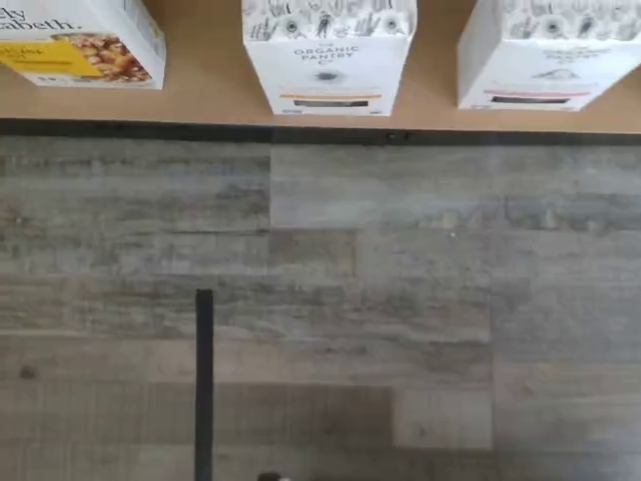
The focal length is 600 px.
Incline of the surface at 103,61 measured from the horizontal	89 degrees
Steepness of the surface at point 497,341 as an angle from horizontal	0 degrees
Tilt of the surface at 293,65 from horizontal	90 degrees
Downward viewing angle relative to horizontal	84 degrees
